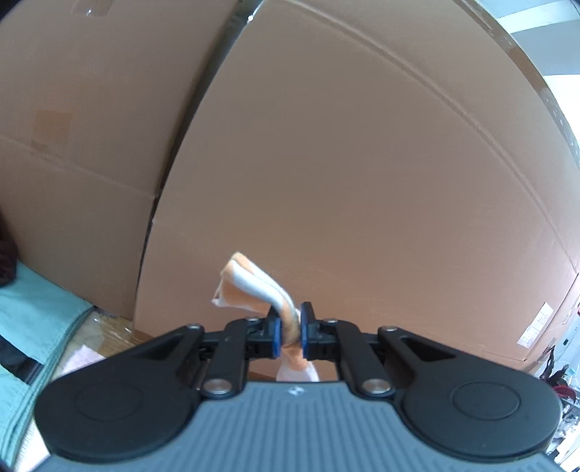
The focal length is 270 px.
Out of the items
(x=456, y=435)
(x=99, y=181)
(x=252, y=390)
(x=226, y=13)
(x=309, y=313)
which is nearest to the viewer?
(x=456, y=435)

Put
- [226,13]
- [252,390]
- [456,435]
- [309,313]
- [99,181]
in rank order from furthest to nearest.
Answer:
[99,181]
[226,13]
[309,313]
[252,390]
[456,435]

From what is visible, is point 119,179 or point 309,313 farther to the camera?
point 119,179

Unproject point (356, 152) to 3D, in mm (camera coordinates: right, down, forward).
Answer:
(54, -82, 239)

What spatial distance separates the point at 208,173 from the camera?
0.23m

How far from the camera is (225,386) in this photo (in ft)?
0.20

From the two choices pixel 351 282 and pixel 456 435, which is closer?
pixel 456 435

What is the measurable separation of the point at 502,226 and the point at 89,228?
52.7 centimetres

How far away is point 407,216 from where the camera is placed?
0.27m

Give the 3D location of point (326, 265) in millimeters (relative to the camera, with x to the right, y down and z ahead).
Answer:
(28, 26, 276)

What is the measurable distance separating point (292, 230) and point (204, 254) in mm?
92

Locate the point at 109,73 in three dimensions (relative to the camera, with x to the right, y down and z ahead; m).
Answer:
(-0.204, -0.180, 0.195)

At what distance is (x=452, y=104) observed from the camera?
0.23 metres

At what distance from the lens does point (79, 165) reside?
227 millimetres

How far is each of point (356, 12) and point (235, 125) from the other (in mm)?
164

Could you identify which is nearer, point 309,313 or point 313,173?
point 309,313

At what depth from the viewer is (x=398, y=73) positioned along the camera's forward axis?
213mm

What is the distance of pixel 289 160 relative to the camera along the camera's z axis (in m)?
0.24

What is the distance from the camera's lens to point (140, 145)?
0.23m

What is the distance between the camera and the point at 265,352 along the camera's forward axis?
9.2cm

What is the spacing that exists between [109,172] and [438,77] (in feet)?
1.20

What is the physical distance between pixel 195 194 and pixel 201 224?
1.21 inches

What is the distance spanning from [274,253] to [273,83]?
0.532 feet
